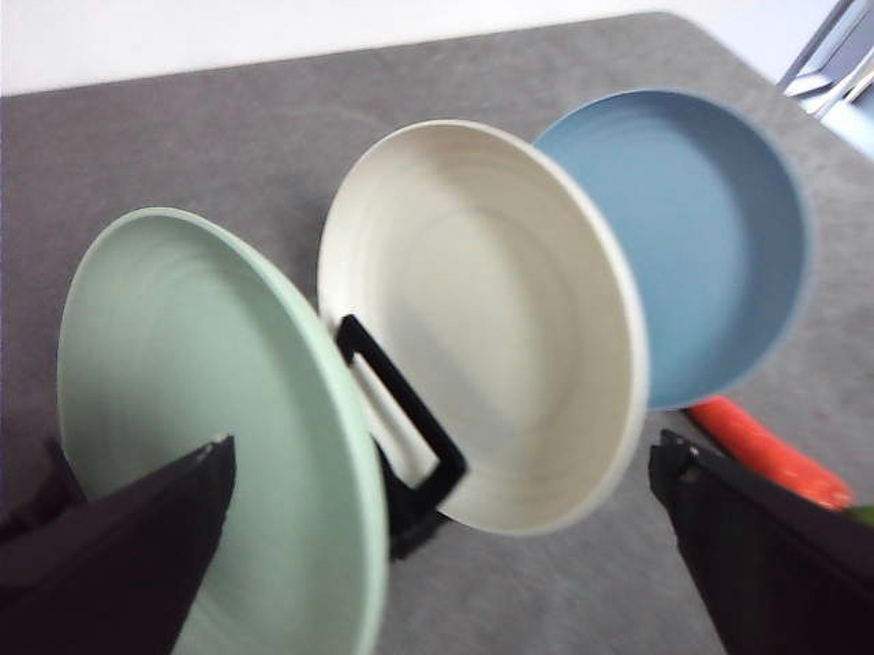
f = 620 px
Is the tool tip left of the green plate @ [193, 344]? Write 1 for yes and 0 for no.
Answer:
0
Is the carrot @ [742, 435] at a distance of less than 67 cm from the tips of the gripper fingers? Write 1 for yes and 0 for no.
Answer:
1
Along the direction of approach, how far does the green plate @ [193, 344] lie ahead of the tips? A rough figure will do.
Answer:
For the fingertips to be even with the green plate @ [193, 344], the arm must advance 13 cm.
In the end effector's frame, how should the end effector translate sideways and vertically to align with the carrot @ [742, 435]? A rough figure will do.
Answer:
To line the gripper up with the carrot @ [742, 435] in its own frame, it should move 21 cm right and 15 cm down.
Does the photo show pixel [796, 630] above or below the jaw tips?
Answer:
Pixel [796, 630] appears below the jaw tips in the photo.
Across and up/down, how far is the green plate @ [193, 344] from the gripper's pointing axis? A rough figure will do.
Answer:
The in-plane displacement from the gripper axis to the green plate @ [193, 344] amounts to 11 cm left and 3 cm down.
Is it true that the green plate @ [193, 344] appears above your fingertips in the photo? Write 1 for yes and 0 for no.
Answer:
1.
